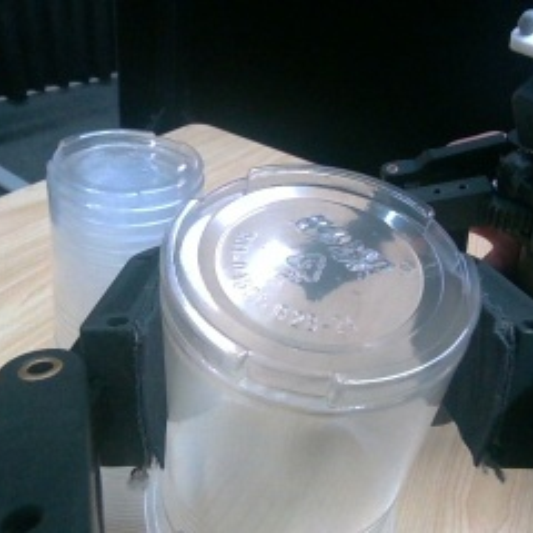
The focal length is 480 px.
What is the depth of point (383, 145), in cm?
112.4
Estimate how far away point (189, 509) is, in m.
0.093
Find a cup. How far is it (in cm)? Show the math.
Location: (320, 294)
Opposite edges: (164, 344), (456, 363)
Apparent size = sqrt((456 - 164)^2 + (363 - 344)^2) = 293 px
Physical size: about 4.7 cm
Distance = focal length * physical size / apparent size = 480 * 4.7 / 293 = 7.7 cm
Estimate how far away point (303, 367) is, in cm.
6.9
